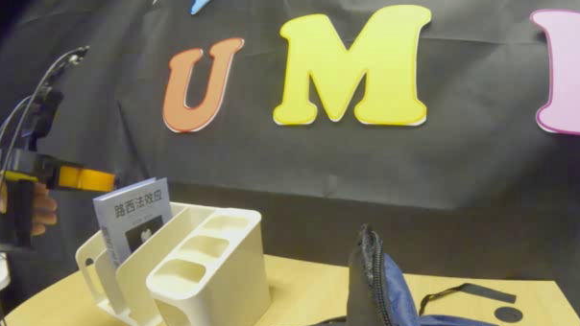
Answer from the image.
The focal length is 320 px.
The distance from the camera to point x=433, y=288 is 52.9 cm.
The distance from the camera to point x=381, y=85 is 61.5 cm.
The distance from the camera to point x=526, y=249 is 46.8 cm.
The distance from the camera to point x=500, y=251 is 49.8 cm.
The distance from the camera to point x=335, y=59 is 67.8 cm.
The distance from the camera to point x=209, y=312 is 37.6 cm.
